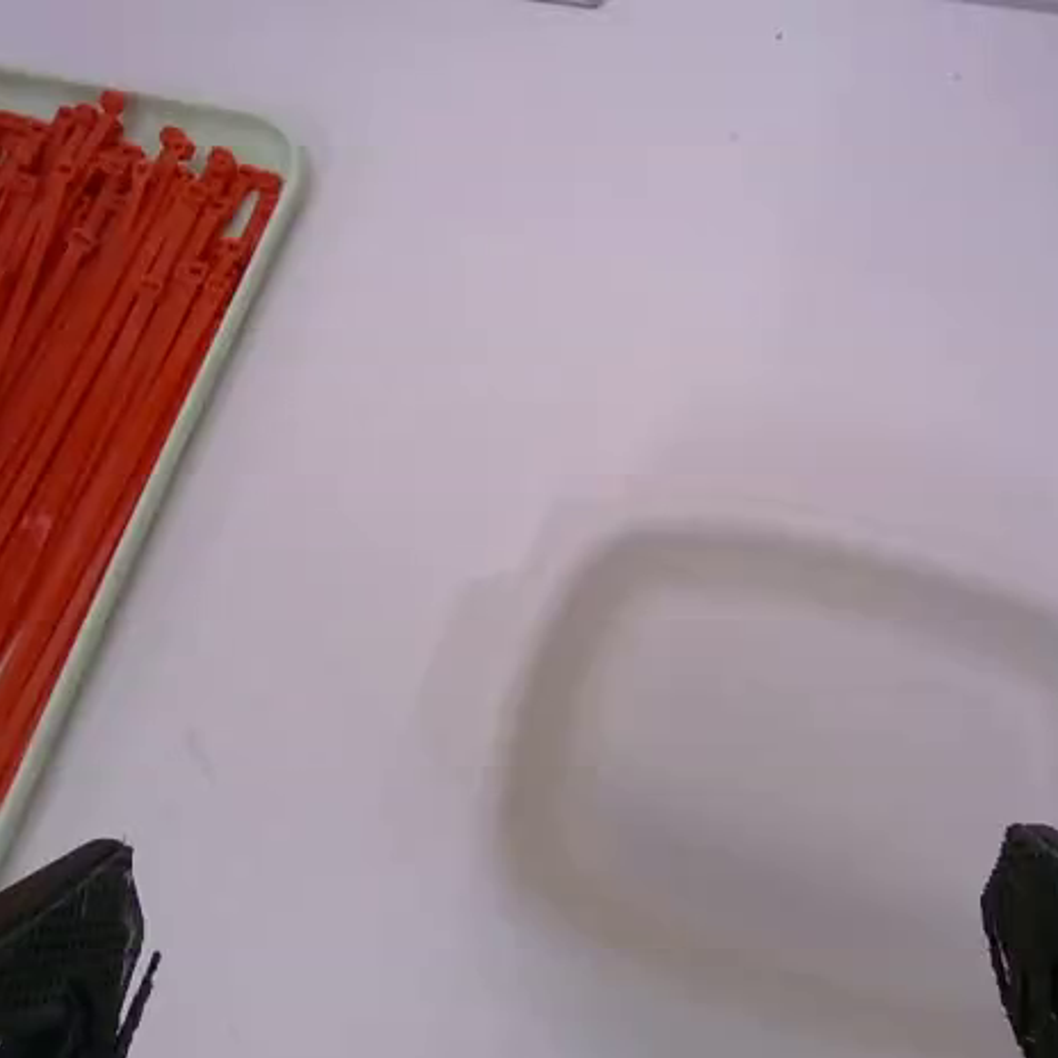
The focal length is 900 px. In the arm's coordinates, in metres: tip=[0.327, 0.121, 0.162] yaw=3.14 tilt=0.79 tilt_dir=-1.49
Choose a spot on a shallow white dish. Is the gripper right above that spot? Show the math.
Shallow white dish: at (835, 730)
Where the gripper would land: (629, 874)
Gap right in the image: about 0.068 m
Gap up in the image: about 0.043 m
Image right, in the arm's axes = (cos(yaw), sin(yaw)) = (cos(3.14), sin(3.14)) = (-1.000, 0.002)
Image up, in the arm's axes = (-sin(yaw), cos(yaw)) = (-0.002, -1.000)
Move = gap right * image right + gap up * image up = 0.068 * (-1.000, 0.002) + 0.043 * (-0.002, -1.000) = (-0.068, -0.043) m
Goal = tip + move = (0.327, 0.121) + (-0.068, -0.043) = (0.259, 0.078) m
Length of the move = sqrt((-0.068)^2 + (-0.043)^2) = 0.080 m
Lined up (within 0.02 m)? 0.080 >= 0.02, so no
